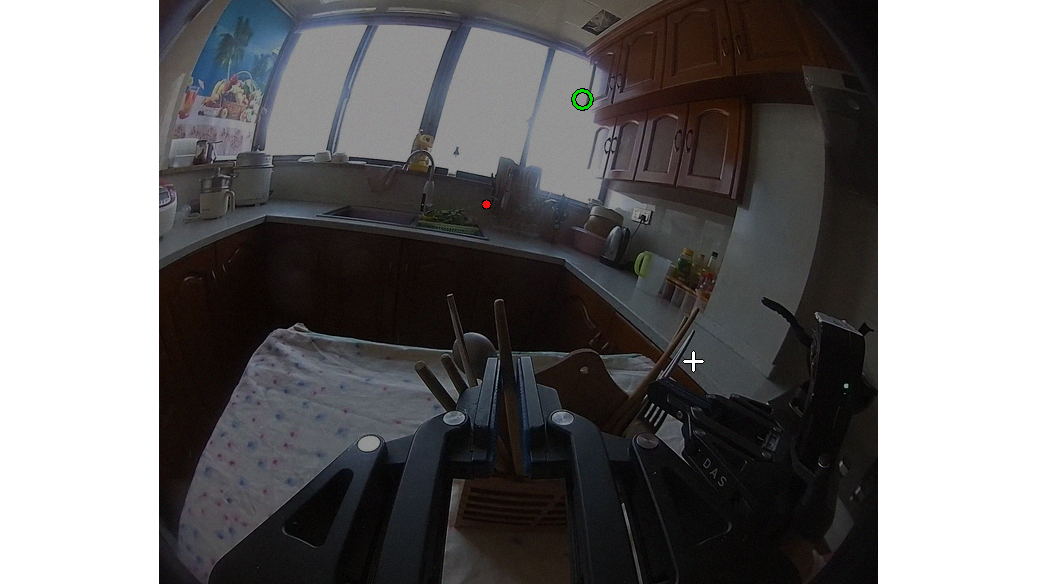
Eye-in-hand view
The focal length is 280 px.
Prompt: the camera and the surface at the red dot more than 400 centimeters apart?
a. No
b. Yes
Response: a

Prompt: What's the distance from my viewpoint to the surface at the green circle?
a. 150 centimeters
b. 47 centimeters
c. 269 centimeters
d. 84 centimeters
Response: a

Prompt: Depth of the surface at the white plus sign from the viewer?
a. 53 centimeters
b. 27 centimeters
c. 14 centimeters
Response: a

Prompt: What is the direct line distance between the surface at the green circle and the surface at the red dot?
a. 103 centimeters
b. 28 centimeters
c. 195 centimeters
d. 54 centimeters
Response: a

